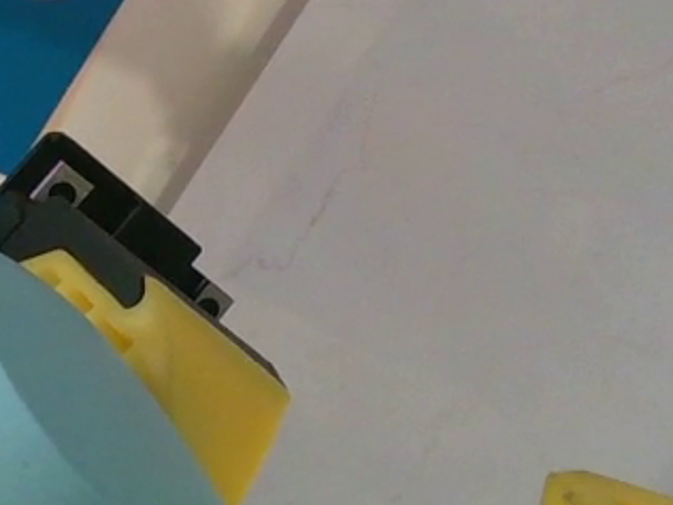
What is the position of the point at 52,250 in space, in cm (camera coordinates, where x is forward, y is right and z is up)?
(14.9, -5.2, 0.0)

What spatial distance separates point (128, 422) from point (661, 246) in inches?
14.60

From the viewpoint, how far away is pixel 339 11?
715 millimetres

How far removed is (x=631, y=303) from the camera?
415mm

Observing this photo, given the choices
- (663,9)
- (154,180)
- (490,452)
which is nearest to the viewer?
(490,452)

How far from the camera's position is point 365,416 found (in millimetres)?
511

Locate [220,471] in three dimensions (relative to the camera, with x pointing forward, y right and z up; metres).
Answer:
(0.129, -0.018, -0.033)

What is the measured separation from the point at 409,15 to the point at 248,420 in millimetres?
551

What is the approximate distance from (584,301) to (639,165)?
78 millimetres

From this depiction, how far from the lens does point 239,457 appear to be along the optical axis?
0.435 feet

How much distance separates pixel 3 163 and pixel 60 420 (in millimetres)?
732

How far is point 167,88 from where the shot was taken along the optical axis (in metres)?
0.794

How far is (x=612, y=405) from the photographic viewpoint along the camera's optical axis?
0.402 m

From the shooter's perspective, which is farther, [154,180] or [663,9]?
[154,180]

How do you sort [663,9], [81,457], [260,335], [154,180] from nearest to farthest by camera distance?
1. [81,457]
2. [663,9]
3. [260,335]
4. [154,180]

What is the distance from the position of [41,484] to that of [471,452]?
0.397m

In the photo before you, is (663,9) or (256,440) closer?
(256,440)

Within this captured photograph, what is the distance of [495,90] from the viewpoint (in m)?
0.540

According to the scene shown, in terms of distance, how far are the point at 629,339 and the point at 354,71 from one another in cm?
33.9

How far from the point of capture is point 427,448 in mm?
469

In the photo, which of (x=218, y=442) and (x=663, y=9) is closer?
(x=218, y=442)

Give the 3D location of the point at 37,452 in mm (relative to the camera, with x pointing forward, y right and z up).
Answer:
(73, -26, -17)

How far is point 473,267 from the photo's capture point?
0.496 metres
